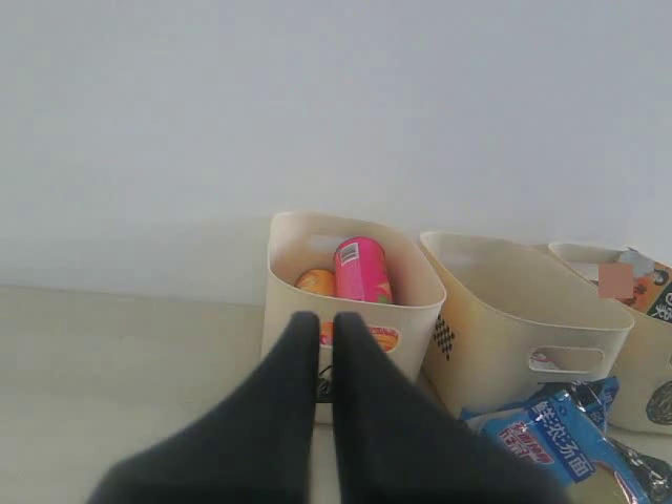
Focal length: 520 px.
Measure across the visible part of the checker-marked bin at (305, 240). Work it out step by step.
Actual size ≈ 15.8 cm
Opposite edges: (268, 281), (439, 308)
Apparent size = √((439 − 268)² + (308 − 281)²) = 173 px
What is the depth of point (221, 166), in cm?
64.0
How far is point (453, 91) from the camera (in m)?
0.630
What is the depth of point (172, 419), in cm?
48.2
